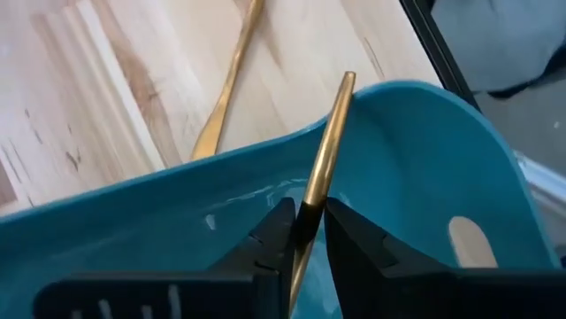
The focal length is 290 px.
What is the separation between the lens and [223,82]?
0.212 meters

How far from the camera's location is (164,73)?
20.6 centimetres

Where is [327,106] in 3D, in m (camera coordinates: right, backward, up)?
(0.033, -0.224, 0.043)

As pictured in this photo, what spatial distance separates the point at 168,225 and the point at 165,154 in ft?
0.159

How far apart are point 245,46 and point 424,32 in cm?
15.7

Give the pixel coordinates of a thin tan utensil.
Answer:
(329, 133)

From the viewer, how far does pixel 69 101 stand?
193 millimetres

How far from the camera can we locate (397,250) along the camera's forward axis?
0.215ft

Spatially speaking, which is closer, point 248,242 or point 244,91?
point 248,242

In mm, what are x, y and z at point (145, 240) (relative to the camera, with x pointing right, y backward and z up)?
(-93, -191, -53)

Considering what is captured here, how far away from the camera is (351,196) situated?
0.210 meters

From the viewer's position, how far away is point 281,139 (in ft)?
0.468

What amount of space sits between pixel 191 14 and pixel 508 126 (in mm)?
286

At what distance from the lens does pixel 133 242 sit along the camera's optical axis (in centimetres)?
18.9

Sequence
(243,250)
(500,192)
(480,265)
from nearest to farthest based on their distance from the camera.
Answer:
(243,250), (500,192), (480,265)

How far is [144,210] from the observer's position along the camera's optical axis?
0.593 feet

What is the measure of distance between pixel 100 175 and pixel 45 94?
0.066 meters

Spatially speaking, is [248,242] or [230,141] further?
[230,141]
